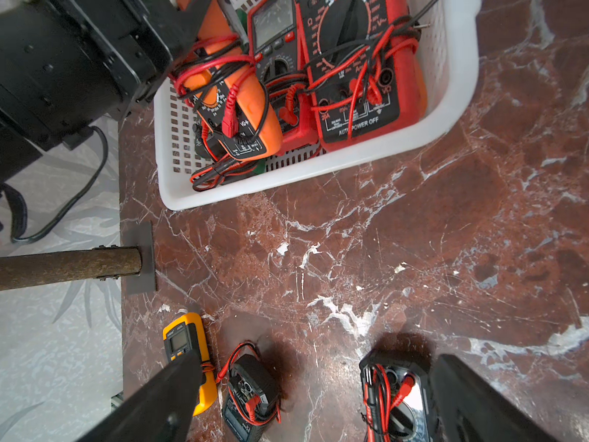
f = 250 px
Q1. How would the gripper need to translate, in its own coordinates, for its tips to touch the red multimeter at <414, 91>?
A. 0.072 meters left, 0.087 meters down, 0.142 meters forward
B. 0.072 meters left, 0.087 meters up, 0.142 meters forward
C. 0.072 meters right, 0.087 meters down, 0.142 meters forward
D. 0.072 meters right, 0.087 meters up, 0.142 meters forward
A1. D

